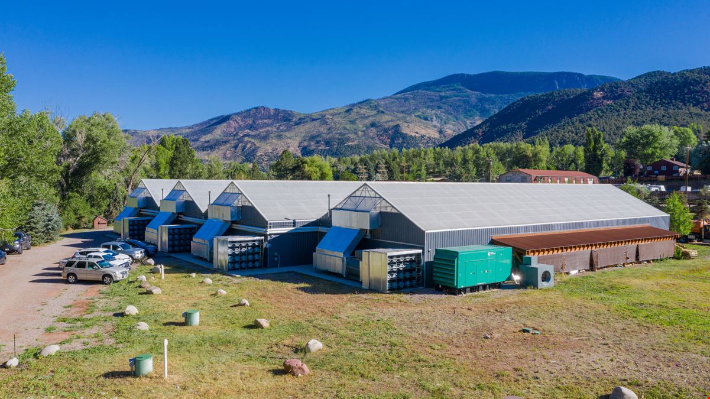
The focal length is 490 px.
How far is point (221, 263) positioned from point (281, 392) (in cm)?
2179

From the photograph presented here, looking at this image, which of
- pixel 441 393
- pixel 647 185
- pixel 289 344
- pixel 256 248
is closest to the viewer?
pixel 441 393

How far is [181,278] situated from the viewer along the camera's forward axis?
101ft

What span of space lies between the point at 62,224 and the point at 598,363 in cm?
5654

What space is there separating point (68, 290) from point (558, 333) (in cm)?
2523

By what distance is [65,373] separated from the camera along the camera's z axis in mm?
14727

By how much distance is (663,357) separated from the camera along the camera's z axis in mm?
16250

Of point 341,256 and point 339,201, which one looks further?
point 339,201

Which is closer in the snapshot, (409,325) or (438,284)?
(409,325)

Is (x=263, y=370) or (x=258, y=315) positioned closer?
(x=263, y=370)

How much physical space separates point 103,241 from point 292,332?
128 ft

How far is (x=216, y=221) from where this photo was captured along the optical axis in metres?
39.5

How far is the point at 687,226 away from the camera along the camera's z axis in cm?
4606

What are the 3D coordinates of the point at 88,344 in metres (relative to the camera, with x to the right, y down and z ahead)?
(-9.62, 5.25, 17.64)

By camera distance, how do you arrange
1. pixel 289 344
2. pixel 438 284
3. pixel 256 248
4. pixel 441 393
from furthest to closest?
1. pixel 256 248
2. pixel 438 284
3. pixel 289 344
4. pixel 441 393

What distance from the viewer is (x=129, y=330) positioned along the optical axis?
63.3ft

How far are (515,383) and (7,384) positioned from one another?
14442mm

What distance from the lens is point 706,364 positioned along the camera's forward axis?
15.6 m

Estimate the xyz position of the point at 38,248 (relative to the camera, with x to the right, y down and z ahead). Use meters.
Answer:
(-29.69, 4.61, 45.88)

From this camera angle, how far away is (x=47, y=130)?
139 ft

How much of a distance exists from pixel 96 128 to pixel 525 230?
6077cm

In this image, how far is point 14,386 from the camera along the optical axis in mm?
13742

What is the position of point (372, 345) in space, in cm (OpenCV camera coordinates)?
(62, 525, 1758)
